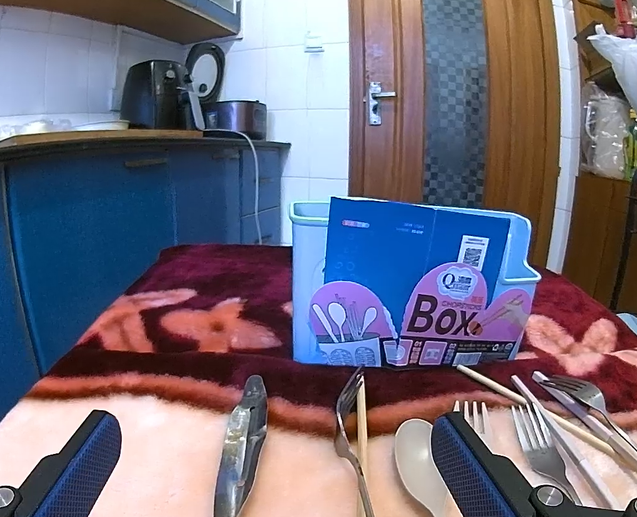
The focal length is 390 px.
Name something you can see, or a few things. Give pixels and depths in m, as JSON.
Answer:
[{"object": "chopstick", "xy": [361, 502], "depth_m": 0.145}, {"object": "worktop", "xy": [139, 508], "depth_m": 0.130}, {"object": "spoon", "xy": [420, 471], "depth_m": 0.158}]

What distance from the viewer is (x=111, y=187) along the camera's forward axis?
2.318 ft

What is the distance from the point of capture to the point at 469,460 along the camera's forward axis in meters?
0.081

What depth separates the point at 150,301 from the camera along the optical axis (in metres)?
0.350

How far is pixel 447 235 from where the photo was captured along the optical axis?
0.234 metres

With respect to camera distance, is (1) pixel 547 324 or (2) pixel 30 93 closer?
(1) pixel 547 324

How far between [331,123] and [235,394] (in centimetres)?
147.7

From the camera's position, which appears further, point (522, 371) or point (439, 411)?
point (522, 371)

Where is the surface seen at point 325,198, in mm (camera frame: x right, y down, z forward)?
(31, -254, 1632)

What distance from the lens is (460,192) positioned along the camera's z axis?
1.467 metres

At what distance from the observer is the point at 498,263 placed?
245 mm

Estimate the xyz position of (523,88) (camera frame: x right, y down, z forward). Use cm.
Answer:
(82.8, -69.6, 128.6)

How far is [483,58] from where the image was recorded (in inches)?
51.22

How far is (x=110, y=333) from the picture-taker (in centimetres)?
30.5

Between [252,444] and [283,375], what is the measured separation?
2.76 inches

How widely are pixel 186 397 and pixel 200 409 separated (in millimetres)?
15

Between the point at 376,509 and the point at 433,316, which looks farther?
the point at 433,316

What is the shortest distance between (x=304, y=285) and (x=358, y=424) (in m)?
0.098
